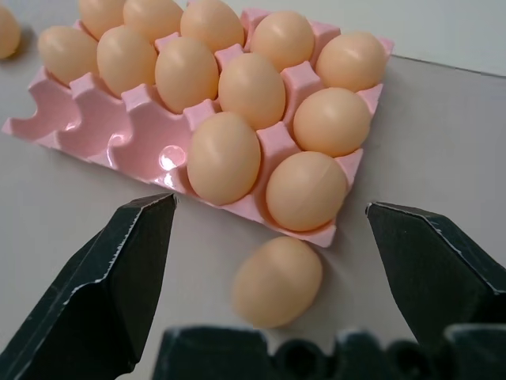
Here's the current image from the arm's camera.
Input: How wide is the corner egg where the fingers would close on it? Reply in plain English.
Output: The estimated width of the corner egg is 1.9 in.
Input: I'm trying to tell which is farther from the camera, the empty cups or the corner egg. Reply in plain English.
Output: Between the empty cups and the corner egg, the greater distance from the camera belongs to the empty cups.
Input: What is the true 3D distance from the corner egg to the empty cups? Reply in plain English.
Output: The distance separating the corner egg and the empty cups is roughly 6.4 in.
